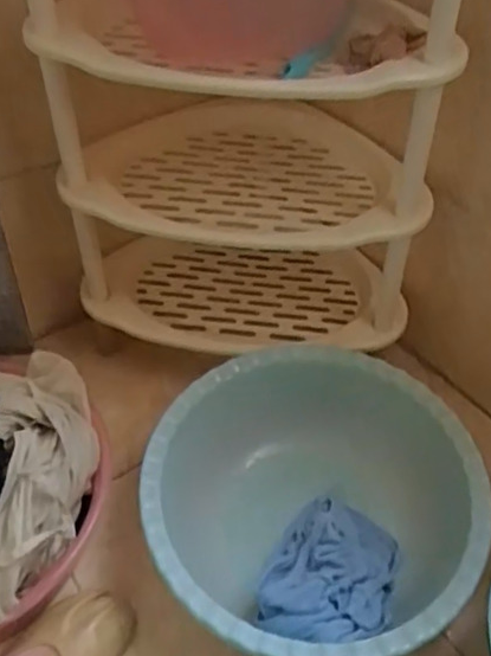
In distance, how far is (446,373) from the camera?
0.99 m

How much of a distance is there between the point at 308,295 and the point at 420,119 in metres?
0.38

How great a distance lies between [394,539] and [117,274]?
0.54 m

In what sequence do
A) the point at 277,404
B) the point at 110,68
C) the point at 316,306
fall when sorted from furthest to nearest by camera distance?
the point at 316,306
the point at 277,404
the point at 110,68

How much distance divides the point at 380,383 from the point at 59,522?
39.9 centimetres

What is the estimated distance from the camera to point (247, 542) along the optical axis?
0.84 meters

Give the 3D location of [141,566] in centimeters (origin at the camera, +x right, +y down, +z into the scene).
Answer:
(-11.8, 27.0, 80.2)

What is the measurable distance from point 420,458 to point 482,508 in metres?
0.10

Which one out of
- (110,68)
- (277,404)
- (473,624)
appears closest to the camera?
(110,68)

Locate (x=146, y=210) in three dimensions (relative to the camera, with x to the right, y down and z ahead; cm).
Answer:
(-12.4, -14.7, 83.9)

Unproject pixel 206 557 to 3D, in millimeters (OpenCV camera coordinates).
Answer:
(-45, 267, 823)

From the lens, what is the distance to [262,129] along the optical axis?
3.183 feet

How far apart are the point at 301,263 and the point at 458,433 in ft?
1.27

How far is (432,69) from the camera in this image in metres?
0.65

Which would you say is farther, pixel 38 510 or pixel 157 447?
pixel 157 447

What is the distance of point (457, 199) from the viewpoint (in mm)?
862

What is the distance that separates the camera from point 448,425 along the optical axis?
80.6 cm

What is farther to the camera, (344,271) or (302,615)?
(344,271)

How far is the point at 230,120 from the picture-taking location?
94.6 cm

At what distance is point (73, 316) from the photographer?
3.424 ft

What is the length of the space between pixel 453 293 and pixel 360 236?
9.63 inches

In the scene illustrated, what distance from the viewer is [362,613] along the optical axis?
0.73 meters
